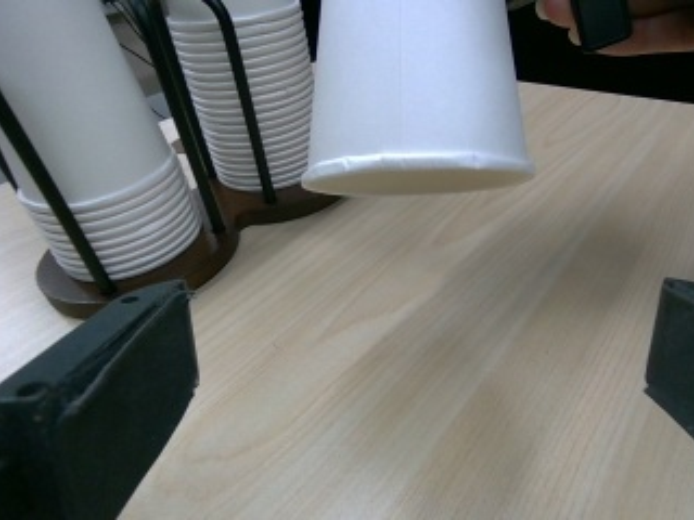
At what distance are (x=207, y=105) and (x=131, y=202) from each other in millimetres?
81

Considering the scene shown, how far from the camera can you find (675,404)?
74mm

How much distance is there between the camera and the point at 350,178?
0.144 metres

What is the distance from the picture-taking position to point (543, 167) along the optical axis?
1.009 ft

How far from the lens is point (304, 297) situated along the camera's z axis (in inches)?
9.21

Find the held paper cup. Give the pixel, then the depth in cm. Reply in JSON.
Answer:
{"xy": [417, 92], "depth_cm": 13.0}

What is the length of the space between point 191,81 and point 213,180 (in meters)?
0.068

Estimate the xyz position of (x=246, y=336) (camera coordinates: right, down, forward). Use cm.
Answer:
(-4.5, 3.5, 21.8)

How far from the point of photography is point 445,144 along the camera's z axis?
0.416 feet

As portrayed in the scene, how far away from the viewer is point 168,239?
247mm

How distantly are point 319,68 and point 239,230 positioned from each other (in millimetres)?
154

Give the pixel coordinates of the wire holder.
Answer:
(181,271)

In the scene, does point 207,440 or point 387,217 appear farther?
point 387,217

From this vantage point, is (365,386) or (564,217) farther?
(564,217)

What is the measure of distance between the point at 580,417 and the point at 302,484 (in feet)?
0.331

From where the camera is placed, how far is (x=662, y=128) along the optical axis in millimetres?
331

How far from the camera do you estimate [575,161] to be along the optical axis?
0.309 meters

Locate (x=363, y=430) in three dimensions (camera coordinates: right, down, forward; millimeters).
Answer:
(6, 62, 172)

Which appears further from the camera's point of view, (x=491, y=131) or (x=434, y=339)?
(x=434, y=339)
